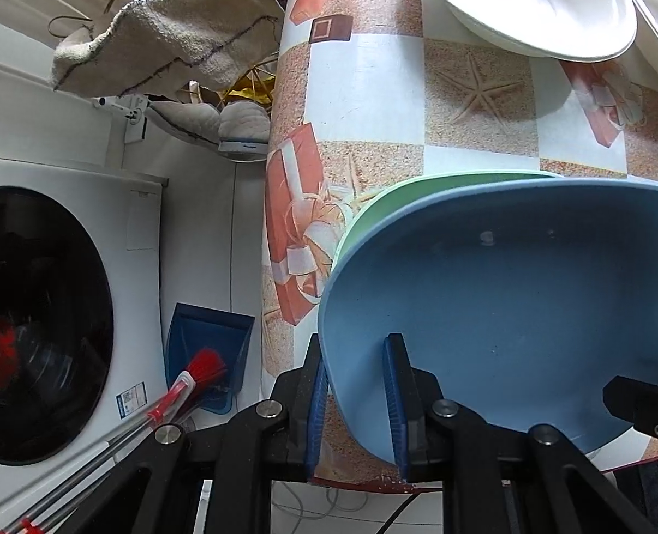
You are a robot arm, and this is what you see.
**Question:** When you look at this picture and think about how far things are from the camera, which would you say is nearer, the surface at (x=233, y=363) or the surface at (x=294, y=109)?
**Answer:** The surface at (x=294, y=109)

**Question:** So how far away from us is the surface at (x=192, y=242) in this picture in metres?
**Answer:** ~0.773m

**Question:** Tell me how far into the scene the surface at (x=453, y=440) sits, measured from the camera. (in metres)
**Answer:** ~0.064m

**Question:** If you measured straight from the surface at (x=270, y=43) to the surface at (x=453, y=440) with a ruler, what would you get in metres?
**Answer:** ~0.432m

